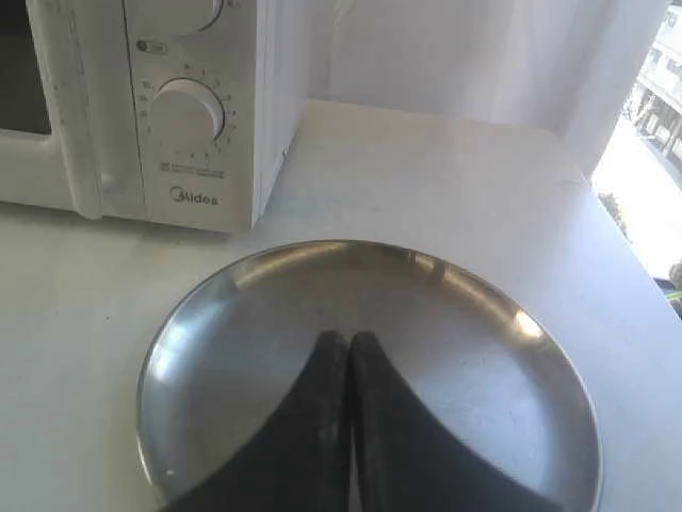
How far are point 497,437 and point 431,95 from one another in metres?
0.569

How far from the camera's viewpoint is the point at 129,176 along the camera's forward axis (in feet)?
1.278

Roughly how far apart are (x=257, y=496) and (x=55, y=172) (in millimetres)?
397

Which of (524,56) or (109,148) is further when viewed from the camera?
(524,56)

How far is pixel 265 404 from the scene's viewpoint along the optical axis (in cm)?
28.1

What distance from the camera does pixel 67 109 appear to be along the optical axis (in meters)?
0.347

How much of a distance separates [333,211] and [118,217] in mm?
180

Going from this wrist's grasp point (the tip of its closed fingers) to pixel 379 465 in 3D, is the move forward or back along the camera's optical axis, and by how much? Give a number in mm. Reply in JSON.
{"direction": "back", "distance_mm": 51}

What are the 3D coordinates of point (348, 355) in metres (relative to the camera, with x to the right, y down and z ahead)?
(0.002, 0.024, 0.103)

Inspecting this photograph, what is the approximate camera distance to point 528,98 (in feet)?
2.458

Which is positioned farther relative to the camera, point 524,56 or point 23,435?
point 524,56

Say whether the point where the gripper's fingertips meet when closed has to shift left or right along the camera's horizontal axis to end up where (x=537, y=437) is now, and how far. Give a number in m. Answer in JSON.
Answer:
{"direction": "right", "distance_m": 0.106}

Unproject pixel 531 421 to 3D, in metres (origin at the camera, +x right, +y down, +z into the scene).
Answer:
(0.108, 0.105, 0.298)

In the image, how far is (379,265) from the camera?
39.3 cm

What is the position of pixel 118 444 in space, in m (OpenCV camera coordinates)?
(-0.106, 0.101, 0.255)

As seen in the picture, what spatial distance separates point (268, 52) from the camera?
1.211 ft

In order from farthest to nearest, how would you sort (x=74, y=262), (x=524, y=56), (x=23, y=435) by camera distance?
(x=524, y=56) > (x=74, y=262) > (x=23, y=435)

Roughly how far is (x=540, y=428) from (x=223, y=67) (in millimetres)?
288

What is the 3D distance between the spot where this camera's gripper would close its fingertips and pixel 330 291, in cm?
24.3

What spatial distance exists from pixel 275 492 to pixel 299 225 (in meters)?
0.392

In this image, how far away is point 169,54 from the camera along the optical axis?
336 millimetres

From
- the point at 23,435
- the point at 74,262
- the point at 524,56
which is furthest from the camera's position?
the point at 524,56

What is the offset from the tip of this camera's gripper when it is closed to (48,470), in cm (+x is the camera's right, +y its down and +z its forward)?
(-13.3, 7.3, 11.8)

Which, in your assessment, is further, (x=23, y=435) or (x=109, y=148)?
(x=109, y=148)

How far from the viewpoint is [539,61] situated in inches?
28.37

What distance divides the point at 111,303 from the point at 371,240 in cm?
21.0

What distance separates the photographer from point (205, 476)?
9.47 inches
